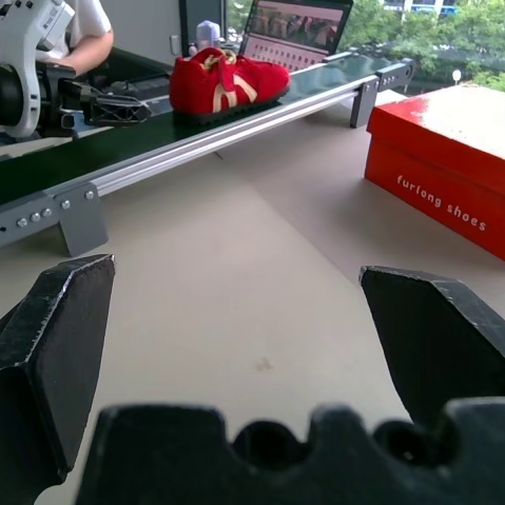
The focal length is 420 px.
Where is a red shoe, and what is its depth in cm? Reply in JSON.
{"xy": [218, 83], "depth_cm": 43.0}
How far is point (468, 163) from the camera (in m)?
0.351
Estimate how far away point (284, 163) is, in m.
0.519
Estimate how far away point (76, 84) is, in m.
0.377
